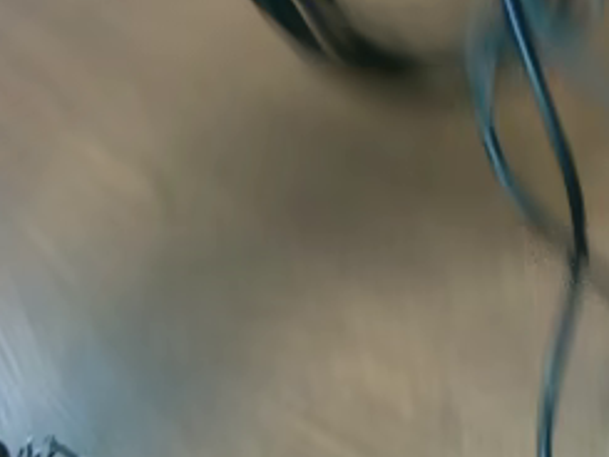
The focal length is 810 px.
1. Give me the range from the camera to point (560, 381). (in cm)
31.4 cm
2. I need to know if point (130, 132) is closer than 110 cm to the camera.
yep
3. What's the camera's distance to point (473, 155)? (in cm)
38.6 cm
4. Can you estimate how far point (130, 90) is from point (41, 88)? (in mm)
117 mm
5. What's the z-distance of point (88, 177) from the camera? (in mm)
579 mm
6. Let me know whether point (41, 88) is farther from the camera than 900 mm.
nope
